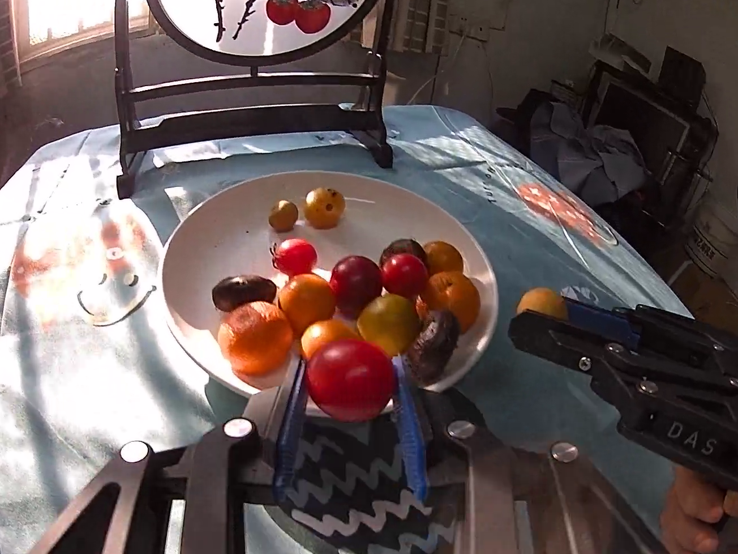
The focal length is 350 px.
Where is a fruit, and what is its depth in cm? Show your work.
Location: (255, 335)
Opposite edges: (239, 306), (271, 370)
Apparent span = sqrt((271 - 239)^2 + (370 - 306)^2) = 72 px
Physical span ≈ 4.2 cm
Depth = focal length * physical span / apparent span = 350 * 4.2 / 72 = 20.4 cm
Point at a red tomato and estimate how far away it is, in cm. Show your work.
Location: (349, 374)
Opposite edges: (307, 380), (394, 380)
Apparent span = 394 - 307 = 87 px
Physical span ≈ 2.8 cm
Depth = focal length * physical span / apparent span = 350 * 2.8 / 87 = 11.3 cm
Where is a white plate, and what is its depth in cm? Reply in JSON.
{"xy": [227, 238], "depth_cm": 29.1}
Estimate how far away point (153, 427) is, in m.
0.171
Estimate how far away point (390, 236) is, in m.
0.327
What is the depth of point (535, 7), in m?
0.924
